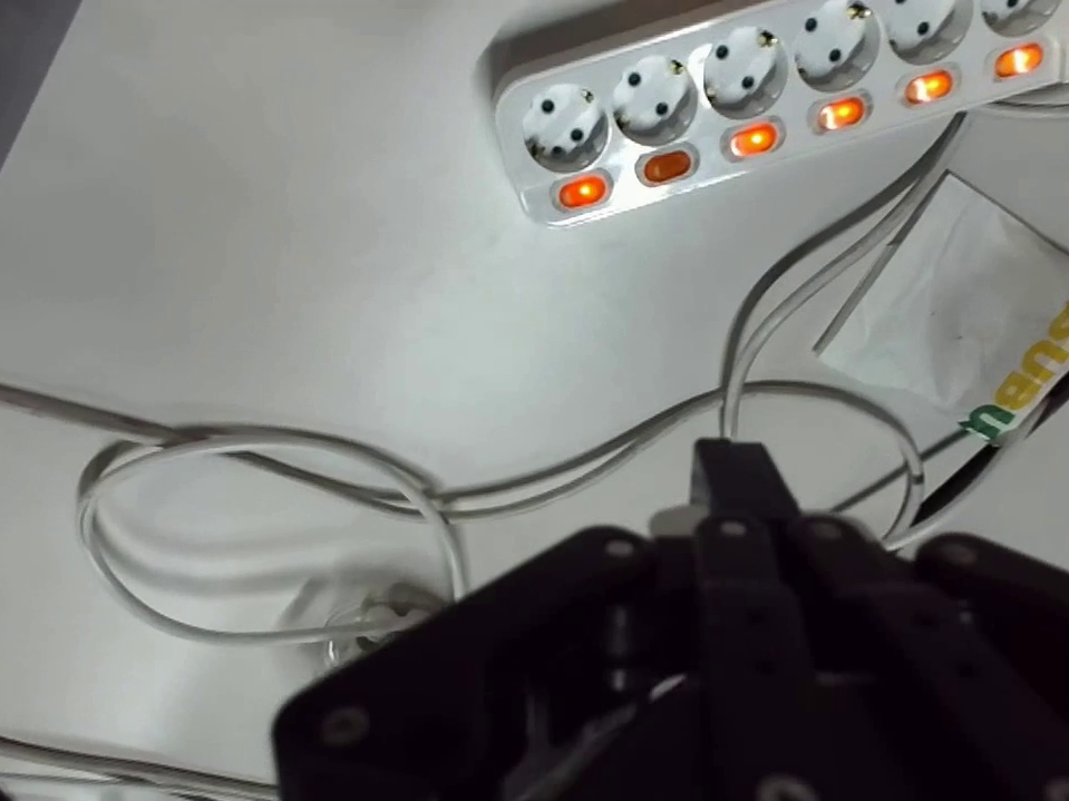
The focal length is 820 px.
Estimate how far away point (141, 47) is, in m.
0.37
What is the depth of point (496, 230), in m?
0.43
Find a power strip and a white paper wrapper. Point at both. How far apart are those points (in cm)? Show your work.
Power strip: pixel (640, 118), depth: about 38.9 cm
White paper wrapper: pixel (987, 310), depth: about 49.1 cm
Offset across the image: about 22.9 cm
Depth offset = 49.1 - 38.9 = 10.2 cm
Distance = sqrt(offset across the image^2 + depth offset^2) = sqrt(22.9^2 + 10.2^2) = 25.1 cm
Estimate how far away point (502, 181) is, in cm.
41.9
